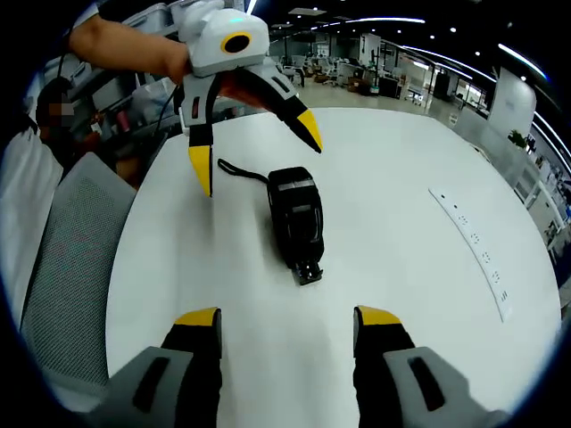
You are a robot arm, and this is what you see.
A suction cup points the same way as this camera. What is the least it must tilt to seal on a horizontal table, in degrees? 41
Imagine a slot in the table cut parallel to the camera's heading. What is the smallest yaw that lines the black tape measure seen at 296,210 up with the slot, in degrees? 29
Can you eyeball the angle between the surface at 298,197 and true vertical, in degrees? 63
